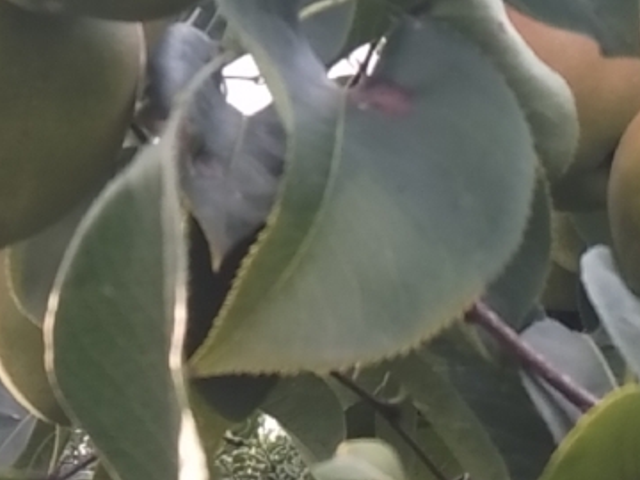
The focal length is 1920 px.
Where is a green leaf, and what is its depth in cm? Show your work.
Location: (370, 198)
Edge pixels: (317, 368), (424, 24)
Apparent span = sqrt((424 - 317)^2 + (368 - 24)^2) = 360 px
True span: about 7.2 cm
Distance = focal length * true span / apparent span = 1920 * 7.2 / 360 = 38.4 cm
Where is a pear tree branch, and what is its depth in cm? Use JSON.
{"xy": [585, 404], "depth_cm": 45.7}
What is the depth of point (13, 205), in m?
0.425
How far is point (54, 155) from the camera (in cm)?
42.2
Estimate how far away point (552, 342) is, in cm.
49.7
